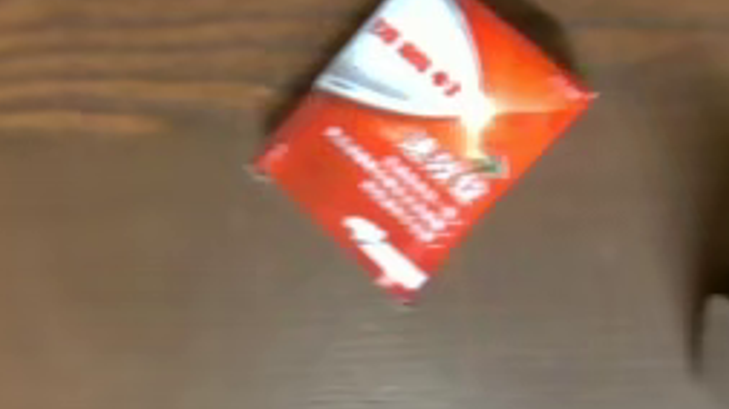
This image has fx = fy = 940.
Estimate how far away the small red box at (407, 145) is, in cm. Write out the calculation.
Real size ≈ 8.4 cm
Edges: (333, 234), (508, 24)
Apparent size = √((508 - 333)² + (234 - 24)²) = 273 px
Depth = focal length × real size / apparent size = 940 × 8.4 / 273 = 28.9 cm
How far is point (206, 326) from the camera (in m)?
0.34
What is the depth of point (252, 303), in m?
0.34
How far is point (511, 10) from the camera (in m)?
0.32
